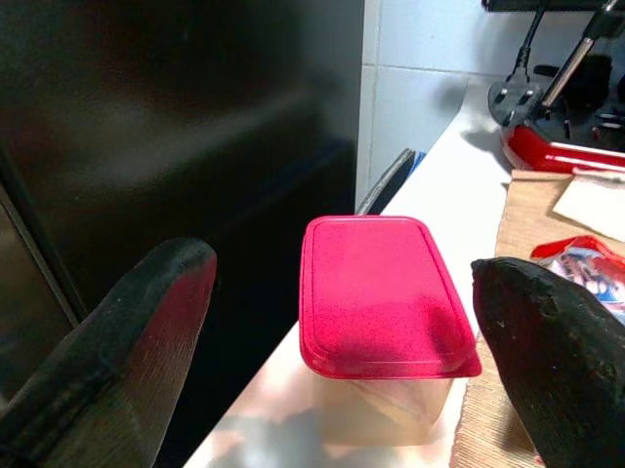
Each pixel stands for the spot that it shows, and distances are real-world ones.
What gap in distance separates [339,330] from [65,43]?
194mm

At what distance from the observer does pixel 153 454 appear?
69 millimetres

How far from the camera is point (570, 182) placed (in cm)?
32.3

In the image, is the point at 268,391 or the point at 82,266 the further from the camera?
the point at 82,266

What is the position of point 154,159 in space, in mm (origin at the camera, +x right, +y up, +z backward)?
(-106, 48, -264)

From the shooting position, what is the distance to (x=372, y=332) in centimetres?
13.5

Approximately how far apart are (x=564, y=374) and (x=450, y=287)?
8.7 centimetres

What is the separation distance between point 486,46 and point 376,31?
156 millimetres

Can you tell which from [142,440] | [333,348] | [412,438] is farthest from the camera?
[412,438]

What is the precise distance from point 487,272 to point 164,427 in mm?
77

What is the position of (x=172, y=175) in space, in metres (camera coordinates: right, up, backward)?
(-0.100, 0.039, -0.282)

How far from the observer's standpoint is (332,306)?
0.145 metres

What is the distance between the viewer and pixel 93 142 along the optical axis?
222mm

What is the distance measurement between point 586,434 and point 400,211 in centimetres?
27.3

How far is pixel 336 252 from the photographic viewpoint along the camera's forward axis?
0.172 meters

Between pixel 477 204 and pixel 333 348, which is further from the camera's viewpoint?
pixel 477 204

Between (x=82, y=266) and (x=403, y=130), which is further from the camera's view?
(x=403, y=130)

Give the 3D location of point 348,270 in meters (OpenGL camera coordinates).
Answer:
(0.015, -0.017, -0.161)

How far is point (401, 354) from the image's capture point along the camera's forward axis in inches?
5.00

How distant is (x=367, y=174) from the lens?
27.06 inches

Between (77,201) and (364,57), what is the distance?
0.500 metres

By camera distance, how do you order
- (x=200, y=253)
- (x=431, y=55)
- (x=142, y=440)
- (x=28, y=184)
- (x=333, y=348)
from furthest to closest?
(x=431, y=55) → (x=28, y=184) → (x=333, y=348) → (x=200, y=253) → (x=142, y=440)

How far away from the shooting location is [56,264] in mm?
223
